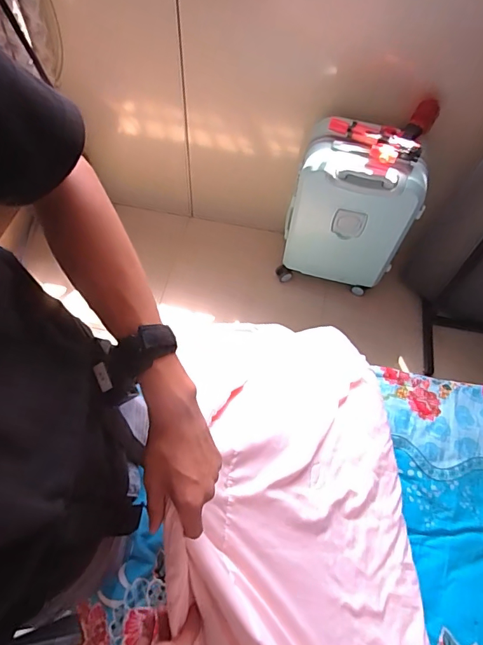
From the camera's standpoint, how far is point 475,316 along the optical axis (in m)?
1.485

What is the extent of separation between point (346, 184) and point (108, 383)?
3.112ft

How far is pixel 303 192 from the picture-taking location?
49.75 inches

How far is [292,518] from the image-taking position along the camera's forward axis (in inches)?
24.92

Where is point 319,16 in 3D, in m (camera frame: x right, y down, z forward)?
(0.247, -0.962, 1.389)

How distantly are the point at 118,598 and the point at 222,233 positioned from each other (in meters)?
1.247

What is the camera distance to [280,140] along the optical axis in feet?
6.648

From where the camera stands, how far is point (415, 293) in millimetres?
1544

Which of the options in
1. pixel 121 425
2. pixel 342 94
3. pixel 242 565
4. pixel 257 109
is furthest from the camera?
pixel 257 109

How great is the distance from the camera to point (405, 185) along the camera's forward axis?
1151 millimetres

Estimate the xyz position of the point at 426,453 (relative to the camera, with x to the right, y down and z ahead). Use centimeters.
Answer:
(38.8, 27.3, 92.3)

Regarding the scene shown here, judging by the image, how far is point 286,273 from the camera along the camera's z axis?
158.0 centimetres

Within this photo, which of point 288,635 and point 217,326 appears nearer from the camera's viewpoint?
point 288,635

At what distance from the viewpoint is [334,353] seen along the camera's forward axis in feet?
3.176

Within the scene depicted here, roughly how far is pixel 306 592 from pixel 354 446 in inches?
10.89

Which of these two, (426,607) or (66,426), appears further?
(426,607)

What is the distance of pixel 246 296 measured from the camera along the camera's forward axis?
1.716 meters

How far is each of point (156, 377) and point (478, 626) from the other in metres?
0.804

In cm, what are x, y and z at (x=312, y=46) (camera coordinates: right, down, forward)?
(24.6, -94.9, 151.5)

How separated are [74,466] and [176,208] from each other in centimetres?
144.7

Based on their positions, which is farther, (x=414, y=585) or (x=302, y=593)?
(x=414, y=585)

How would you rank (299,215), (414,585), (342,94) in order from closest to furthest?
(414,585) < (299,215) < (342,94)

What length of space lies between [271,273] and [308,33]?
0.809 metres
